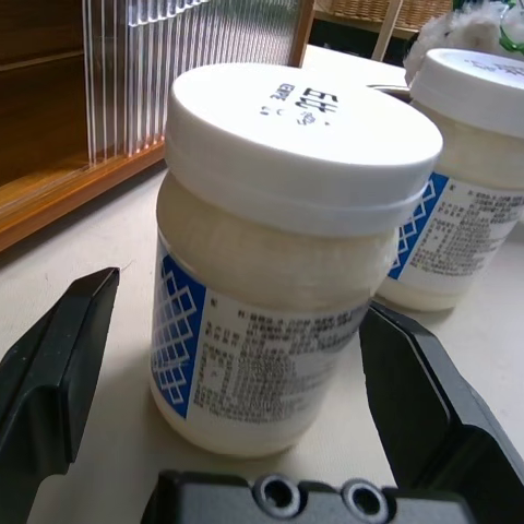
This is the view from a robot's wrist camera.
Input: How far into the scene is the white bottle at (299,169), counting from the camera?
Output: The white bottle at (299,169) sits about 70 mm away.
Input: Looking at the white bottle at (299,169), how wide is it?
Output: Approximately 50 mm.
Input: how long is the white bottle at (299,169) actually, not in the image
Output: Approximately 100 mm.
